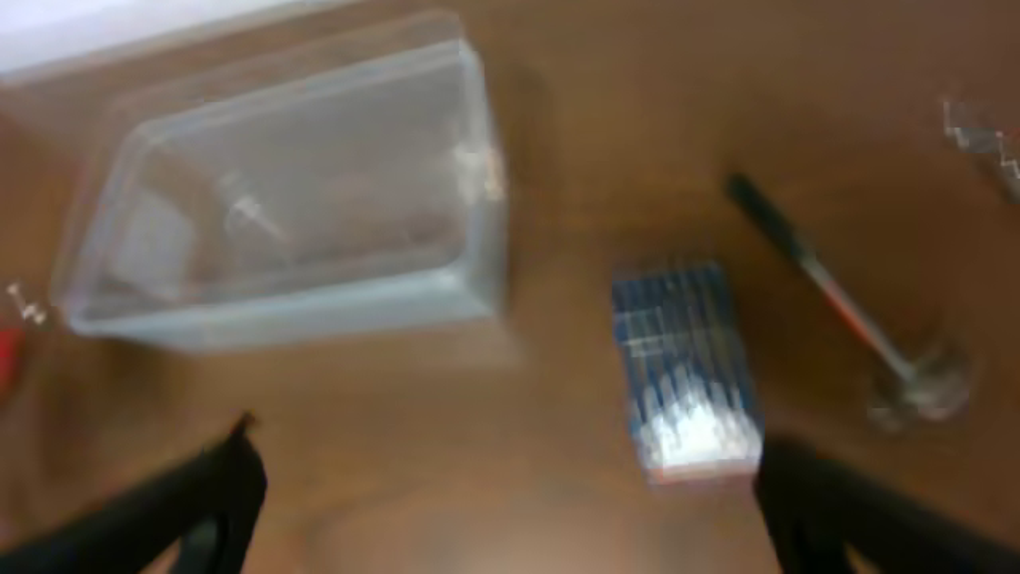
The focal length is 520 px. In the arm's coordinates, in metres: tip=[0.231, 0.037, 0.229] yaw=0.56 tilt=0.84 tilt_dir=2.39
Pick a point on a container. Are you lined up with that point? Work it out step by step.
Container: at (289, 214)
Spot straight below the gripper: (616, 483)
Offset right in the image ≈ -0.269 m
Offset up in the image ≈ 0.221 m
Image right, in the arm's axes = (cos(yaw), sin(yaw)) = (cos(0.56), sin(0.56)) = (0.847, 0.531)
Image up, in the arm's axes = (-sin(yaw), cos(yaw)) = (-0.531, 0.847)
Move = offset right × image right + offset up × image up = -0.269 × (0.847, 0.531) + 0.221 × (-0.531, 0.847) = (-0.345, 0.044) m
Goal = tip + move = (0.231, 0.037) + (-0.345, 0.044) = (-0.114, 0.081) m
Distance to move = √((-0.345)² + 0.044²) = 0.348 m
Lined up (within 0.02 m)? 0.348 ≥ 0.02, so no
